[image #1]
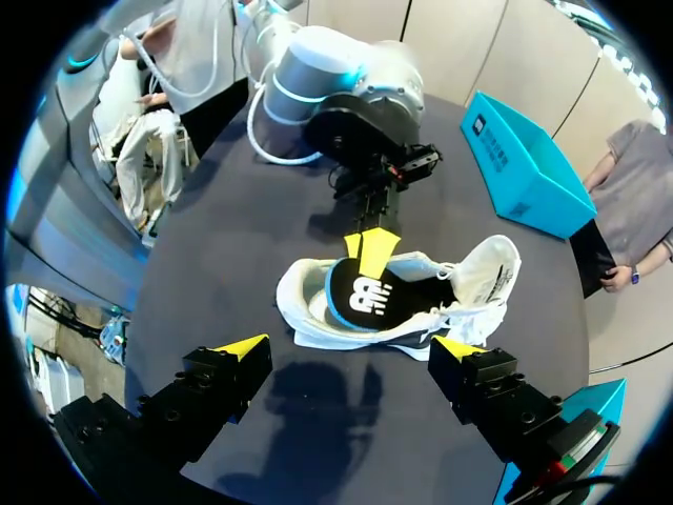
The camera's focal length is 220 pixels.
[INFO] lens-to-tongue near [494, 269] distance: 0.153 meters
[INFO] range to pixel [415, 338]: 0.205 meters
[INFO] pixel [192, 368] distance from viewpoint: 0.056 meters
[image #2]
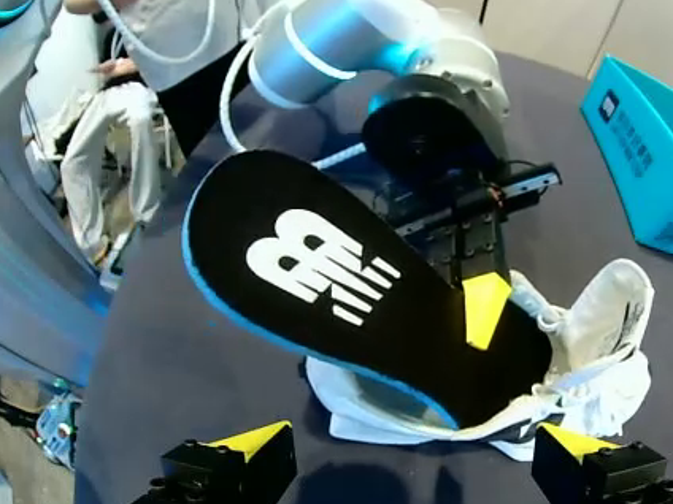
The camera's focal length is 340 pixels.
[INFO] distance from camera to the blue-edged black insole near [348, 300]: 0.114 meters
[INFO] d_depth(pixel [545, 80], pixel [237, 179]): 0.460 meters
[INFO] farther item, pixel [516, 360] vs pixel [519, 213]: pixel [519, 213]
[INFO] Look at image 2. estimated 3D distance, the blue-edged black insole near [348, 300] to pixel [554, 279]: 0.283 meters
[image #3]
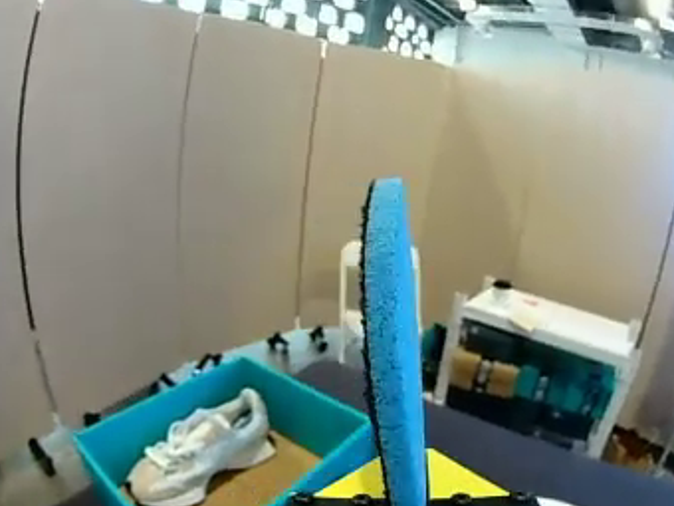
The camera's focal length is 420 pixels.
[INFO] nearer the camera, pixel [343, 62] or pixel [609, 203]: pixel [609, 203]
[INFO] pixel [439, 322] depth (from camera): 2.559 meters
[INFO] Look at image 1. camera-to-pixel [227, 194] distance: 0.331 meters
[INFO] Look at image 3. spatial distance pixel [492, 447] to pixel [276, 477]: 0.432 meters
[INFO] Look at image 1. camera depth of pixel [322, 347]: 0.248 meters
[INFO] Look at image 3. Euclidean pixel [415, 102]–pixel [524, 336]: 1.552 meters
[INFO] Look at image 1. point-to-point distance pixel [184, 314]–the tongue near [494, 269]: 0.368 meters
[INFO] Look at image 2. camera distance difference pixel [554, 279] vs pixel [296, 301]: 0.190 meters
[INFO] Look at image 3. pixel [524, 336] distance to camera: 1.489 meters
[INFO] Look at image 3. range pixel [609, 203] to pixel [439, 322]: 1.284 meters
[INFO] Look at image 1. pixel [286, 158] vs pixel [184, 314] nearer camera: pixel [184, 314]
